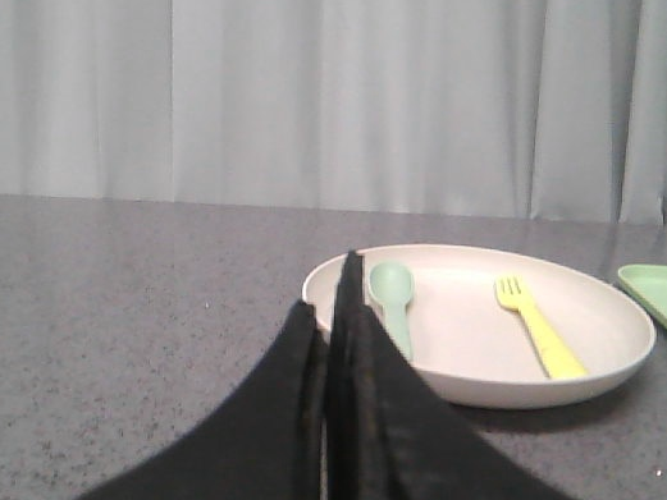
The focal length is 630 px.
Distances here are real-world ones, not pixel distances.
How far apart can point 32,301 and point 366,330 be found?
0.43 m

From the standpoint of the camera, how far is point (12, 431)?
320 mm

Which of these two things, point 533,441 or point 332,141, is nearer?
point 533,441

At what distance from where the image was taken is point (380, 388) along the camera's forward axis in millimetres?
86

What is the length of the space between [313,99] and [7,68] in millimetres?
364

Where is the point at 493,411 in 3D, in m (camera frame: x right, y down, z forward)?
(0.089, 0.089, 0.357)

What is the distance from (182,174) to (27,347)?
0.40m

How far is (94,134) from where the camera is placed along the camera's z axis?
762 millimetres

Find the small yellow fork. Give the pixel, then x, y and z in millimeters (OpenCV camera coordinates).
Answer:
(539, 328), at (139, 52, 429)

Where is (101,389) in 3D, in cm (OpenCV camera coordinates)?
(-13.0, 7.8, 36.1)

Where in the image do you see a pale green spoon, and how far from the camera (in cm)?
[392, 301], 46.2 cm

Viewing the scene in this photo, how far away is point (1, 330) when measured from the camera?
42.6 cm

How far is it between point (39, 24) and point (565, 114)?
627 millimetres

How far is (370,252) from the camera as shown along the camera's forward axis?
1.689ft

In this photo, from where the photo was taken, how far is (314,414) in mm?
90

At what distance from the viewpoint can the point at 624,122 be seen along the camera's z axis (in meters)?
0.75

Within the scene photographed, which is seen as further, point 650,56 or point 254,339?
point 650,56

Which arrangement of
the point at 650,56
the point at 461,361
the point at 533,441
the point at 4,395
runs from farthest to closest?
the point at 650,56
the point at 461,361
the point at 4,395
the point at 533,441

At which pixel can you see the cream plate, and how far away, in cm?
(594, 356), 41.1 cm

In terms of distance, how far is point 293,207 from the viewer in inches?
30.88
